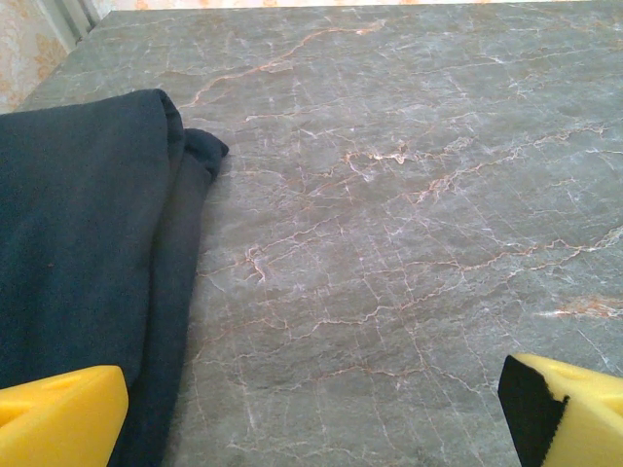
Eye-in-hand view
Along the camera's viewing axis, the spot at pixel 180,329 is 165 millimetres out.
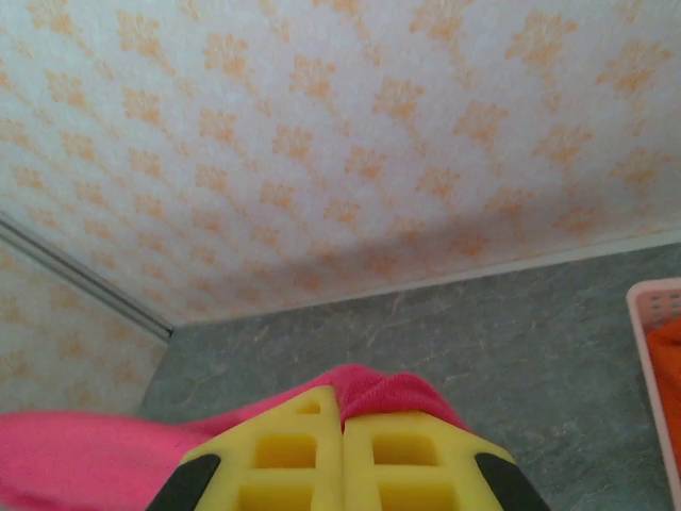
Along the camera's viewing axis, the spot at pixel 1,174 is 642 millimetres out.
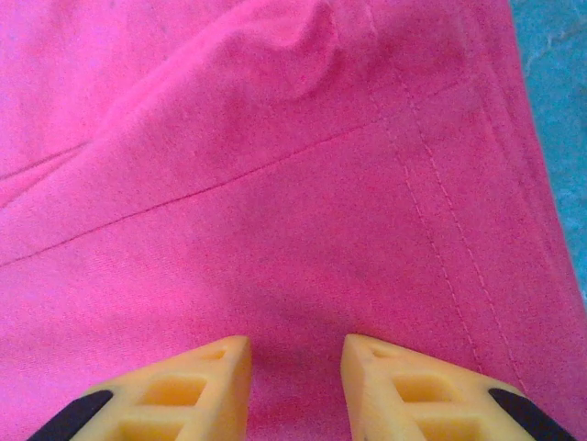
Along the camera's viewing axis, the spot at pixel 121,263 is 114 millimetres out.
